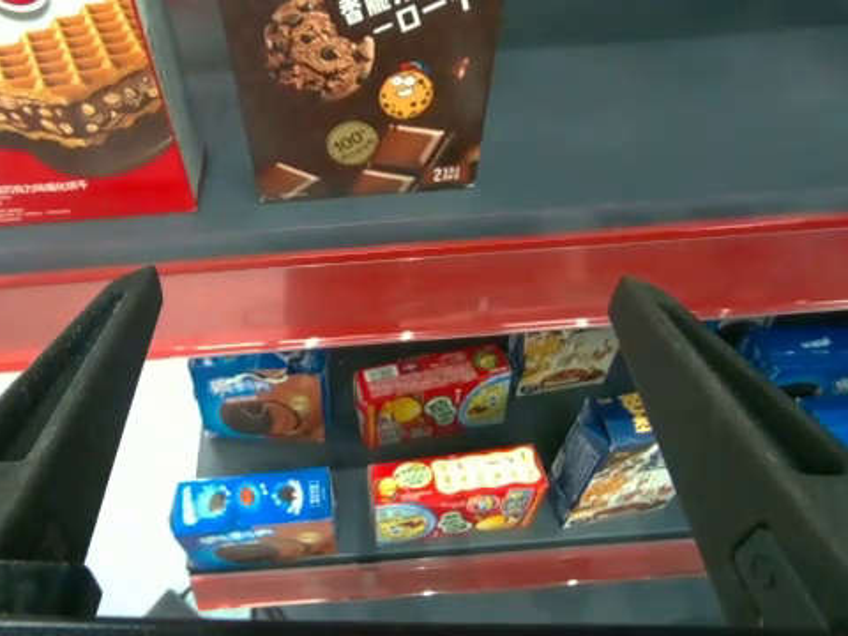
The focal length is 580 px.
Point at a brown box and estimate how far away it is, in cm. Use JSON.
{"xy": [364, 71], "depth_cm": 19.9}
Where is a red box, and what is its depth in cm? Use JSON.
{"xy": [428, 396], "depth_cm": 54.5}
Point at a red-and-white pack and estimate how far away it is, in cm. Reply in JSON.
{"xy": [30, 98], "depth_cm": 19.8}
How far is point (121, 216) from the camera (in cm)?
24.0
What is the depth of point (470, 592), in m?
0.586
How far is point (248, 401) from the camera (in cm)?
57.7
